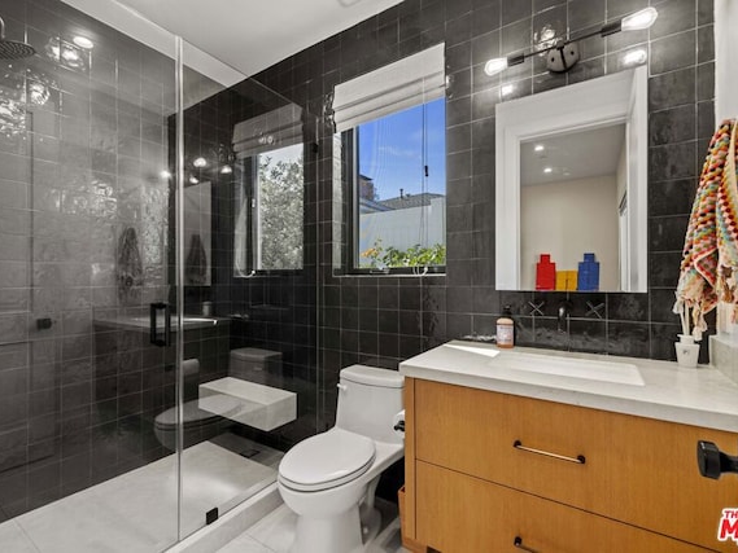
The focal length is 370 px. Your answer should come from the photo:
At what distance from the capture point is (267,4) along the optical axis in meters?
2.01

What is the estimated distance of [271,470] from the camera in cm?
209

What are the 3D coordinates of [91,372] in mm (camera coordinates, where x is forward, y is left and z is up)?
(1919, 1449, -500)

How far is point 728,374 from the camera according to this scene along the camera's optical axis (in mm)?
1127

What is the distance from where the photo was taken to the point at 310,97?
2.39 metres

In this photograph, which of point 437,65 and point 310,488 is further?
point 437,65

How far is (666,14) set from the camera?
1.38 meters

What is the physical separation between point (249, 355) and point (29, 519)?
3.84ft

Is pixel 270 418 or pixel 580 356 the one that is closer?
pixel 580 356

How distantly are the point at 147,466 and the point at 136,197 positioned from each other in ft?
4.89

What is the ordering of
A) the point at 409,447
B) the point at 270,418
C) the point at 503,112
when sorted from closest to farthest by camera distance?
the point at 409,447, the point at 503,112, the point at 270,418

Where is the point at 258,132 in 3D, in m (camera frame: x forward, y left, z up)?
(2.14, 0.64, 0.84)

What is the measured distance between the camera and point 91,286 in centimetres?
190

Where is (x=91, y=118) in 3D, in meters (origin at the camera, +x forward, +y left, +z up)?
(1.89, 1.43, 0.81)

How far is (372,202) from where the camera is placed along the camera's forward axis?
2174 millimetres

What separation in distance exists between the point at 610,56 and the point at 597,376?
4.06 feet

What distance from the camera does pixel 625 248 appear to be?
1.43m

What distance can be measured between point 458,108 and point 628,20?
2.27ft

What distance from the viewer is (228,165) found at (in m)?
2.06

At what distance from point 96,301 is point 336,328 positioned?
4.20 ft

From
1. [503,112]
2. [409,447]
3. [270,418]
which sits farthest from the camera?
[270,418]

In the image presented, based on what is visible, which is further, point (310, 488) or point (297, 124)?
point (297, 124)

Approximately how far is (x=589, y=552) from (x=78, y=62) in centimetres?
283
